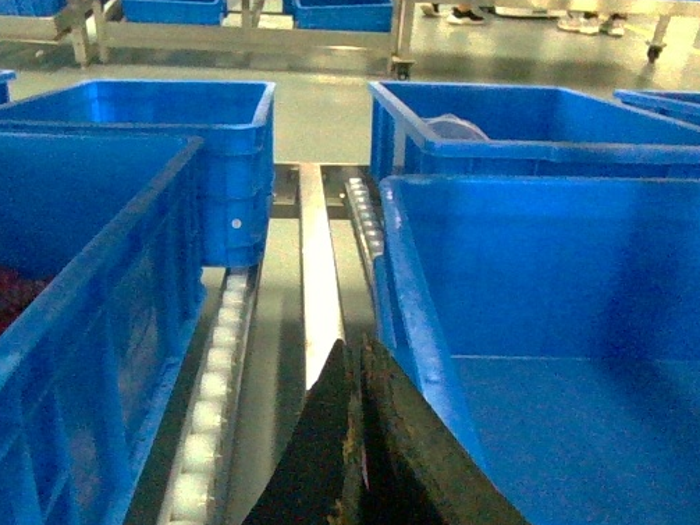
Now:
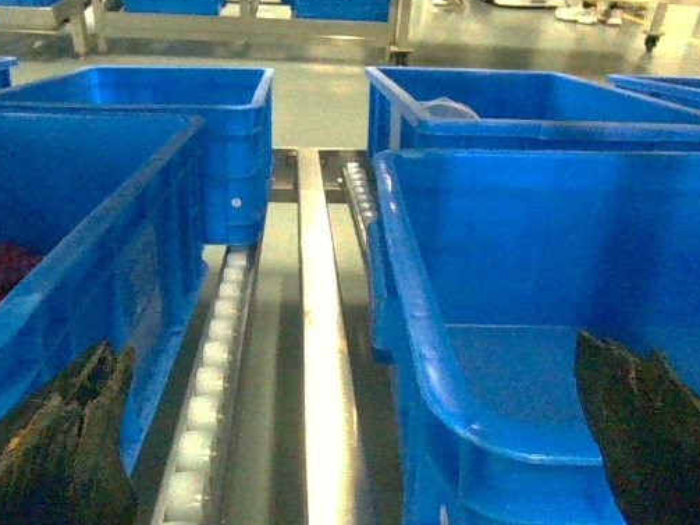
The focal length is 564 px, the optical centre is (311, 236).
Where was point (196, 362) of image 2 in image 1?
[194, 395]
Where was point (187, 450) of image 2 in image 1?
[182, 495]
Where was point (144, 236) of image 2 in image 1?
[139, 268]
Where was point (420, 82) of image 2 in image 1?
[425, 98]
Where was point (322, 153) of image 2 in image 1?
[324, 168]
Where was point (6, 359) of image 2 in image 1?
out of view
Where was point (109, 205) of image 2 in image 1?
[101, 241]
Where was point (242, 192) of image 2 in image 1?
[243, 213]
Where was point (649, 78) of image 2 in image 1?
[655, 94]
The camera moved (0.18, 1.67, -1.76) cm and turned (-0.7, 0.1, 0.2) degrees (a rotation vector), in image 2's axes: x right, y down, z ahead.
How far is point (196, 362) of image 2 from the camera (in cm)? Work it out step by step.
Same point in image 1: (194, 395)
Lens distortion: small
Without the rotation = (194, 395) rotated by (0.7, -0.1, -0.2) degrees = (194, 388)
Parallax in y = 388 - 362 = 26 px
Pixels from centre = 388 - 236 = 152 px
Depth = (focal length * move down - pixels from centre * move ahead) / parallax = (564 * 1.67 - 152 * (-1.76)) / 26 = (941.88 - (-267.52)) / 26 = 1209.4 / 26 = 46.5 cm
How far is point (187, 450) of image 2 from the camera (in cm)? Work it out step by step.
Same point in image 1: (182, 495)
Lens distortion: small
Without the rotation = (182, 495) rotated by (0.7, -0.1, -0.2) degrees = (183, 487)
Parallax in y = 487 - 450 = 37 px
Pixels from centre = 487 - 236 = 251 px
Depth = (focal length * move down - pixels from centre * move ahead) / parallax = (564 * 1.67 - 251 * (-1.76)) / 37 = (941.88 - (-441.76)) / 37 = 1383.64 / 37 = 37.4 cm
